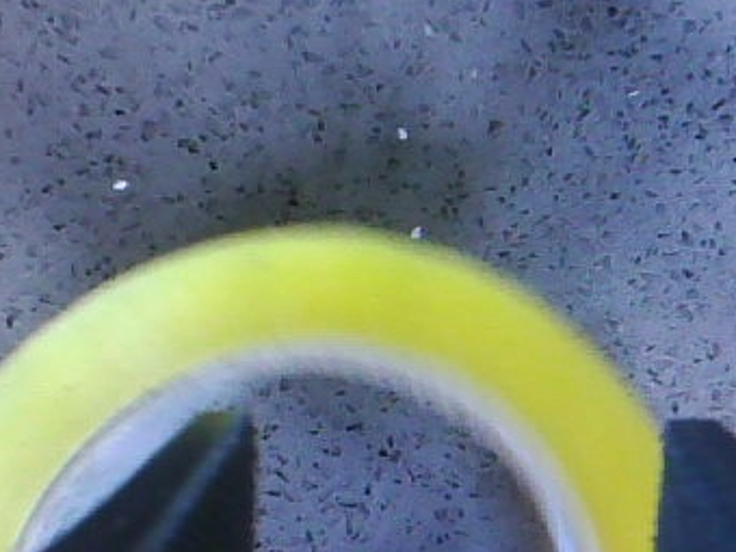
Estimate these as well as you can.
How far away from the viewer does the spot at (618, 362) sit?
About 21.4 cm
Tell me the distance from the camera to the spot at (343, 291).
About 16.7 cm
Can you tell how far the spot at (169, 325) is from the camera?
About 16.7 cm
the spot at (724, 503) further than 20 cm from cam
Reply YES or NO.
NO
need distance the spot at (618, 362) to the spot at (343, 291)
About 7.3 cm
